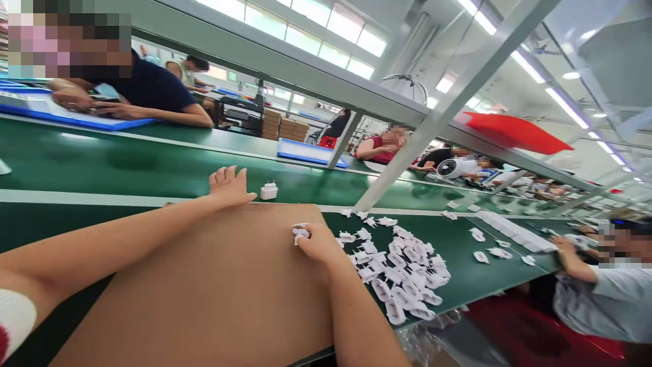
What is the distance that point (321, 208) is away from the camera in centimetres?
54.2

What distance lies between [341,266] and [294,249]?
0.459 feet

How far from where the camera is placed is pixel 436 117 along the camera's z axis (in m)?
0.378

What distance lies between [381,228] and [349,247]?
0.173 metres

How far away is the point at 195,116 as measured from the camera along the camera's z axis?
883 mm

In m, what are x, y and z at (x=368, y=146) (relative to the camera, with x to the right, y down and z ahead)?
(0.356, -0.455, 1.438)

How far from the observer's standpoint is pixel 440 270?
0.435 meters

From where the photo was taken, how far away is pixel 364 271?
36.6cm

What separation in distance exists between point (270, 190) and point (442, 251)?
28.30 inches

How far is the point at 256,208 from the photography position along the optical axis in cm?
47.1

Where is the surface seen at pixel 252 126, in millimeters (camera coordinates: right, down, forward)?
(-1554, -1563, 3248)

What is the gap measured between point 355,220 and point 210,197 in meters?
0.418

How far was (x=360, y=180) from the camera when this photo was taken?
3.837 ft

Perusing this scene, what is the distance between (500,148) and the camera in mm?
613

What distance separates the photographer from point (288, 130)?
3138 mm

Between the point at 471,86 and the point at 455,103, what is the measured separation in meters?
0.042

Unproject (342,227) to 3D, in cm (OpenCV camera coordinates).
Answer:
(4.3, 17.4, 48.9)
